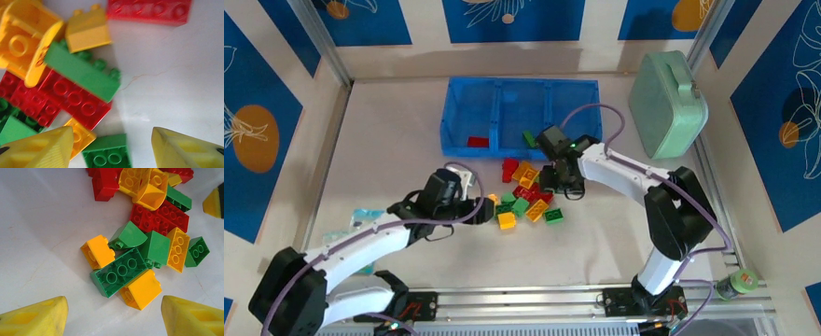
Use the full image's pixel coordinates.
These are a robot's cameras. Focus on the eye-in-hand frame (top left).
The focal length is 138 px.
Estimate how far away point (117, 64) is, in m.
0.136
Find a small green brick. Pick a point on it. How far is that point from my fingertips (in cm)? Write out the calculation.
Where the fingertips would meet: pixel (113, 133), depth ≈ 9.4 cm
Small green brick: pixel (106, 152), depth ≈ 14.3 cm
Forward = object depth − fingertip depth = 14.3 − 9.4 = 4.9 cm
Right of the fingertips ≈ -0.6 cm
Down from the fingertips ≈ 3.8 cm
Total distance = √(forward² + right² + down²) = √(4.9² + (-0.6)² + 3.8²) = 6.2 cm
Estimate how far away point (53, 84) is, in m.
0.127
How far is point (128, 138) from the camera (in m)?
0.158
